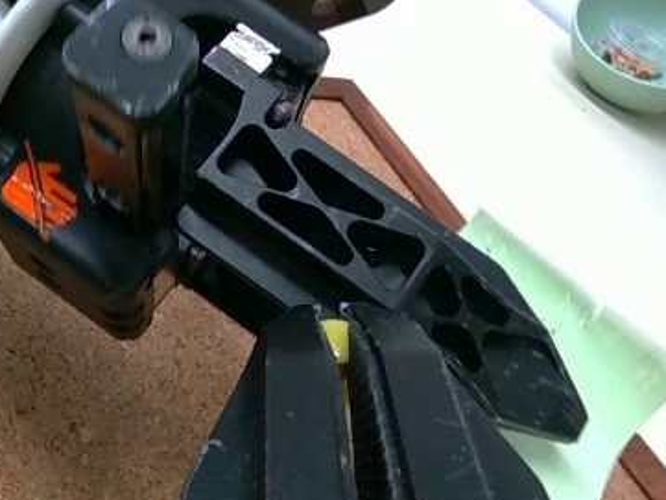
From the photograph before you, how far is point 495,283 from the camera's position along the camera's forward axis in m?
0.132

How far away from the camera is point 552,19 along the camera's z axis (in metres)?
0.674

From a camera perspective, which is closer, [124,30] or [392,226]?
[124,30]

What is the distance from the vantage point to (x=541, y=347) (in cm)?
13.3

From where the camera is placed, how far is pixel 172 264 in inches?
4.60

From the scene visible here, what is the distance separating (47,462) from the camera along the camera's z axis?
0.168 metres

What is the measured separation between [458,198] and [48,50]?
0.290 m

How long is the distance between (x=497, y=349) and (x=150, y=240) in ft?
0.205

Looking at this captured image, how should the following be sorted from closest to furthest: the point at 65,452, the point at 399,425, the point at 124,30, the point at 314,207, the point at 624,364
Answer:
the point at 399,425, the point at 124,30, the point at 314,207, the point at 624,364, the point at 65,452

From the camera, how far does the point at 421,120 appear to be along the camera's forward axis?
0.423 metres

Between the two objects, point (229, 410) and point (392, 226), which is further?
point (392, 226)

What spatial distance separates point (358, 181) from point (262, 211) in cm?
1.7

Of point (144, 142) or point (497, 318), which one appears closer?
point (144, 142)

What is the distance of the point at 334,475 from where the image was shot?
0.063 m

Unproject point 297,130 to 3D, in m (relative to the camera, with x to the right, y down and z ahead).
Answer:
(-0.006, -0.020, 0.123)

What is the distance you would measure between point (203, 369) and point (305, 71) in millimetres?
113

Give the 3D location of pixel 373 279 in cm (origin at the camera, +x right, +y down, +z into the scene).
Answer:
(0.6, 0.5, 11.9)

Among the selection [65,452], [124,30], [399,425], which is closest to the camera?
[399,425]

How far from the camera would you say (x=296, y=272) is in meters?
0.118

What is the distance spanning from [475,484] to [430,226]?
0.066 meters

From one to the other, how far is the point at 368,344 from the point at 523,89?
476 millimetres

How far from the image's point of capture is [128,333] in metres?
0.125

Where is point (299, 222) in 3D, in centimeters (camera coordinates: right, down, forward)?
(-0.6, -0.5, 12.1)
